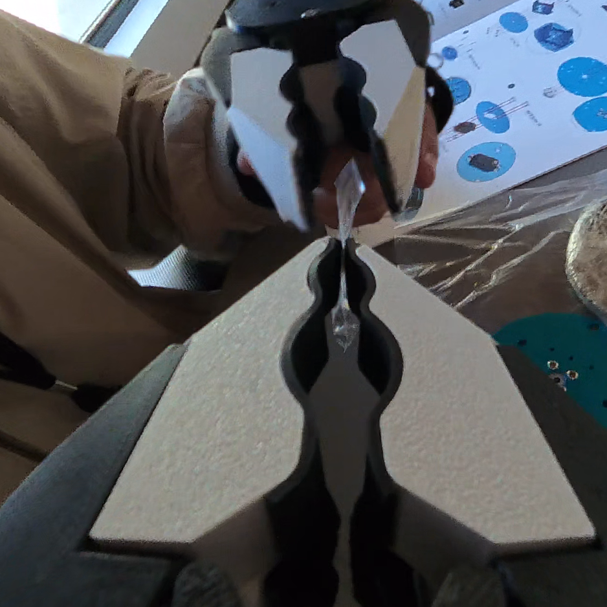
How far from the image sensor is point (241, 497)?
70mm

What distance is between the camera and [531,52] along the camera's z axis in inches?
15.60

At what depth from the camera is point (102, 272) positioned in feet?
1.275

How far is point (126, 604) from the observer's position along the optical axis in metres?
0.060

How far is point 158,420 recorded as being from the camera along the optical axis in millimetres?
83

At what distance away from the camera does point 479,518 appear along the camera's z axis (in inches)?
2.53

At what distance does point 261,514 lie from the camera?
68mm

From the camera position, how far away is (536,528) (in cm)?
6.3

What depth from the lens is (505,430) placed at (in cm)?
7.6
